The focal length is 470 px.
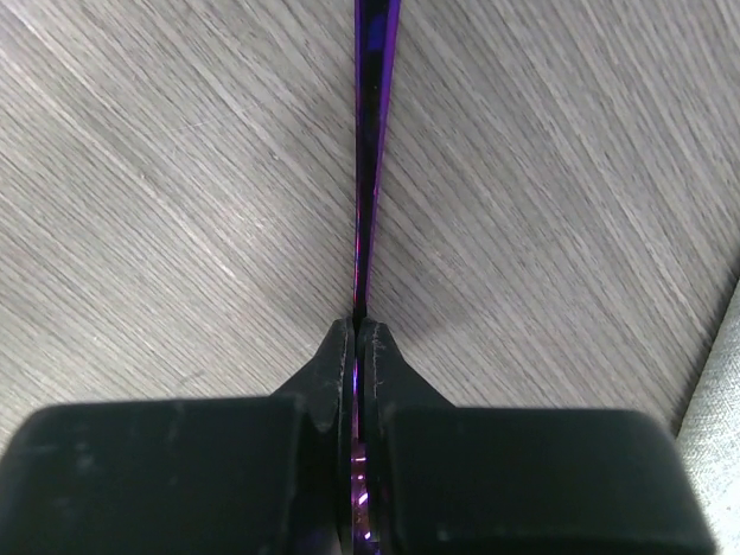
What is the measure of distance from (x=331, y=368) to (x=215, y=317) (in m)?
0.067

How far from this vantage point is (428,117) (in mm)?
126

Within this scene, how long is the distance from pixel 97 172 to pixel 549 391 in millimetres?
160

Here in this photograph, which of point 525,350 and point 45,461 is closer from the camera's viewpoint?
point 45,461

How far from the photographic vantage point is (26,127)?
126 mm

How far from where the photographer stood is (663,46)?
0.394 ft

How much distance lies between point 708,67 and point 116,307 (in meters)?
0.186

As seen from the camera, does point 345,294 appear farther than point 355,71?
Yes

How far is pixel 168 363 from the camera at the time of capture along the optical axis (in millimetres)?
157

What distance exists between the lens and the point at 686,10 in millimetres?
117

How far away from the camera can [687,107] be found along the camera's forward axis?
4.97 inches

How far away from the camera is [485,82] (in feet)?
0.404

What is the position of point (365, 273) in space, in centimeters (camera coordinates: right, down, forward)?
(-0.1, -0.1, 14.3)

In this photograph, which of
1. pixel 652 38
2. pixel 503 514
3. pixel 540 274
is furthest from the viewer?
pixel 540 274

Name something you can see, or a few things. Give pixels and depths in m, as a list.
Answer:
- table [168,168]: 0.131 m
- purple spoon [372,145]: 0.129 m

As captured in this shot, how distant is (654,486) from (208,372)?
14.9 cm

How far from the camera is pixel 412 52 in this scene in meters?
0.120

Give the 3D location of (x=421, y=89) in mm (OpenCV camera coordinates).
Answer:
(14, -50, 124)
